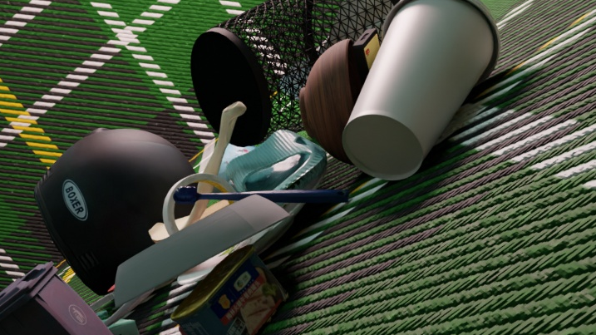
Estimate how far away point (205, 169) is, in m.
0.919
